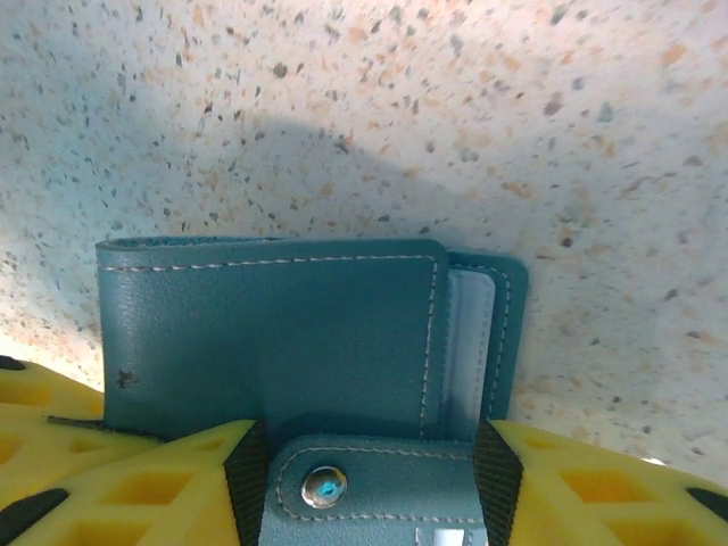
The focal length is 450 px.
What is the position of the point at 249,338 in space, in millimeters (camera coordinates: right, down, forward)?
(-23, 12, 88)

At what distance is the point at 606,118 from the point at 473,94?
2.6 centimetres

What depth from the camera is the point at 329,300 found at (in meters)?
0.089

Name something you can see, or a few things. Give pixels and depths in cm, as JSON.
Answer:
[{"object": "snap strap", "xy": [341, 491], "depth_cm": 9.4}]

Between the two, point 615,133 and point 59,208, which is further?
point 59,208

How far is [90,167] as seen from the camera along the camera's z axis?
0.440ft

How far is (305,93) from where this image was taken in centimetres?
10.6

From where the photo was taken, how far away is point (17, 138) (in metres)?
0.143

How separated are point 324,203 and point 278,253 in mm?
29

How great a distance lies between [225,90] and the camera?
0.113m

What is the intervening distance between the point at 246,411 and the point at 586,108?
91 mm

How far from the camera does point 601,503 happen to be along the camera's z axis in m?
0.060

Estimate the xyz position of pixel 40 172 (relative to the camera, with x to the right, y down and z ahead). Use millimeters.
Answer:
(-105, -34, 142)

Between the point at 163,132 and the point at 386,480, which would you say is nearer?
the point at 386,480

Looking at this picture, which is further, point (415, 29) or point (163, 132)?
point (163, 132)

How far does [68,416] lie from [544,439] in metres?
0.090

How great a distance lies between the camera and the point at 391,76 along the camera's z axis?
0.322 ft

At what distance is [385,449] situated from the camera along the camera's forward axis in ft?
0.308
